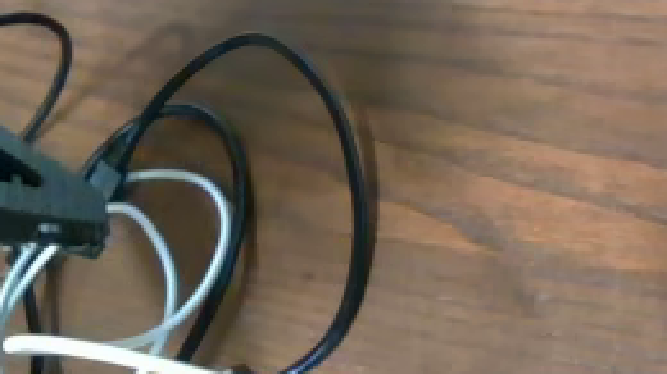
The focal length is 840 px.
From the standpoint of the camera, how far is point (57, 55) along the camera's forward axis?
1.225 ft

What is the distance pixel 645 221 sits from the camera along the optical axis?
0.706 ft

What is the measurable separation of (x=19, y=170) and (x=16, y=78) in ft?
0.75

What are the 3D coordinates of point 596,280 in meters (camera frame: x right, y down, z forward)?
(0.069, 0.025, 0.215)

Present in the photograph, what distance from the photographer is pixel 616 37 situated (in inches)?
9.55

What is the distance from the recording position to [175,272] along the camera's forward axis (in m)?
0.29

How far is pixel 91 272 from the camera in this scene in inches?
12.19

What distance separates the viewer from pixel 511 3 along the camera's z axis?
26.6 centimetres

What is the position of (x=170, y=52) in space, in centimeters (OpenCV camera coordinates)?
(-6.3, -5.2, 33.7)

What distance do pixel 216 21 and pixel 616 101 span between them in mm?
161

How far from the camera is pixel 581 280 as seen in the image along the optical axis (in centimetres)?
21.7

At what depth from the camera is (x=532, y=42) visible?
10.07 inches

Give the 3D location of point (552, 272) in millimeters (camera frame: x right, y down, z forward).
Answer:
(59, 23, 222)

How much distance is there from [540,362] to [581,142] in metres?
0.06

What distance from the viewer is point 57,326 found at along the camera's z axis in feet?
1.01
